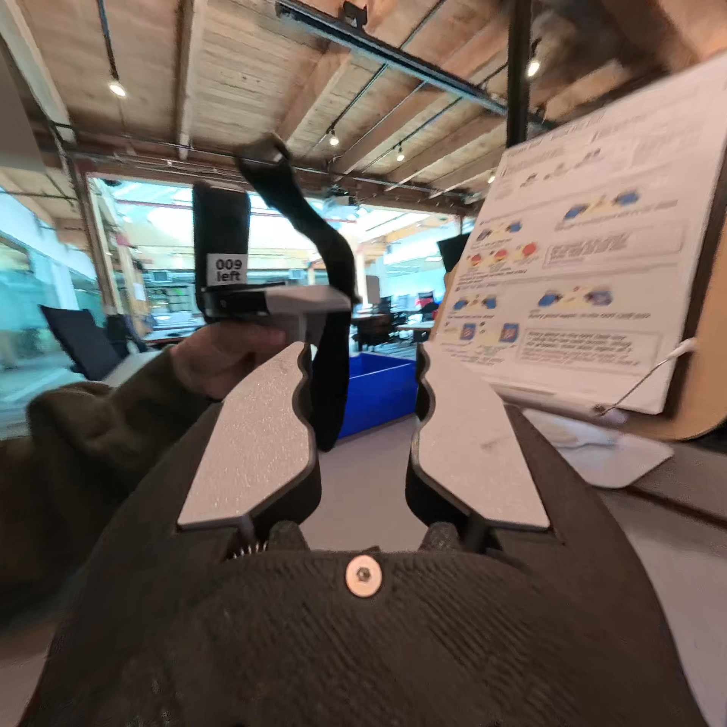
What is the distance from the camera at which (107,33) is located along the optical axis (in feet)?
8.558

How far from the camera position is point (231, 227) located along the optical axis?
25.8 cm

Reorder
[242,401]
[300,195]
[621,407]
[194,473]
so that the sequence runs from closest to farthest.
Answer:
[194,473]
[242,401]
[300,195]
[621,407]

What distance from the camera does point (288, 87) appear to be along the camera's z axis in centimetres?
353.5

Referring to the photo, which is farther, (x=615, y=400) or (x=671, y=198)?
(x=671, y=198)

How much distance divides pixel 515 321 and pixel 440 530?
0.400 m

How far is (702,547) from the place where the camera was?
254 mm

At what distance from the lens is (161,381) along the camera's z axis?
0.896 feet

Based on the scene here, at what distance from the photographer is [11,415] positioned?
128.66 inches

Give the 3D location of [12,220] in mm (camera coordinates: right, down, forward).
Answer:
(-5111, -2077, 4444)

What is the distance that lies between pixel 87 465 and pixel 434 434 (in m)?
0.294

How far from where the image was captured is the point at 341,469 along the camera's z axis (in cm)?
41.8

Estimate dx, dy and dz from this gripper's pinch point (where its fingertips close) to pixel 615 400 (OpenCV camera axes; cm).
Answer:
(24.0, 4.3, 14.6)

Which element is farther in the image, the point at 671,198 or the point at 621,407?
the point at 671,198

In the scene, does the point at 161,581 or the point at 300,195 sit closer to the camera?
the point at 161,581

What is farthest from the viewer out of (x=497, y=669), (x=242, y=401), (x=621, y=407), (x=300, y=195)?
(x=621, y=407)

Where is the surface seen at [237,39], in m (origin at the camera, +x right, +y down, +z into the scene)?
(-1.187, -3.046, 2.868)

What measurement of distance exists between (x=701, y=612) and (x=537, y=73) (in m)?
5.316

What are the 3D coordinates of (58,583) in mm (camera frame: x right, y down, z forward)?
(-259, 186, 258)

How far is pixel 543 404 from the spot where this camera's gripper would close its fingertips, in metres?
0.277

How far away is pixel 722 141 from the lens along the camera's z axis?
304mm

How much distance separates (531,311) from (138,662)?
1.441 feet

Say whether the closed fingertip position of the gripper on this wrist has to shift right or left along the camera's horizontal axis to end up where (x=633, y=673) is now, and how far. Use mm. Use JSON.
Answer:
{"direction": "right", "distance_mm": 38}

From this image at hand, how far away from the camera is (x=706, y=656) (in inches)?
7.10

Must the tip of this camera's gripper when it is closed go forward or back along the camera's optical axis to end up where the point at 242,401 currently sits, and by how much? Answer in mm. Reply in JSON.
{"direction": "back", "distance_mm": 52}

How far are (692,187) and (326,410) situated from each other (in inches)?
16.70

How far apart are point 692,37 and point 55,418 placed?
4.628 m
